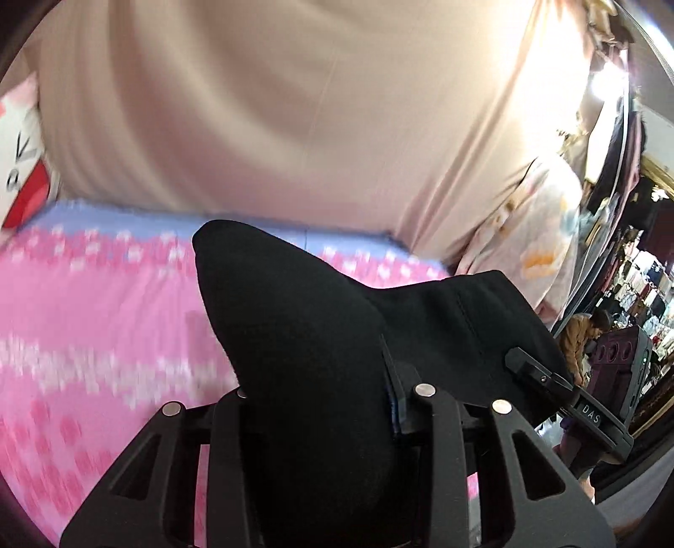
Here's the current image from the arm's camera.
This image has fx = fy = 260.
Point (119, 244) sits 13.9 inches from the camera.
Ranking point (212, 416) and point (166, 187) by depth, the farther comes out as point (166, 187).
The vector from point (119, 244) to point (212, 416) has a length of 18.4 inches.
